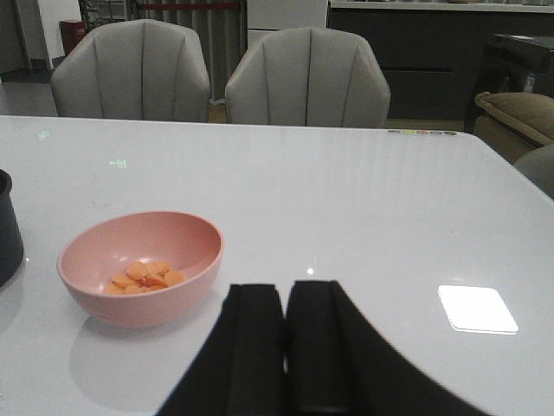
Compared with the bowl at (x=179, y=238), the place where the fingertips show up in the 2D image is lower.
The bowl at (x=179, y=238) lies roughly 32.3cm from the fingertips.
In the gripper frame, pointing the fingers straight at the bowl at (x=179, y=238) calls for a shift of 9.9cm to the left and 11.6cm down.
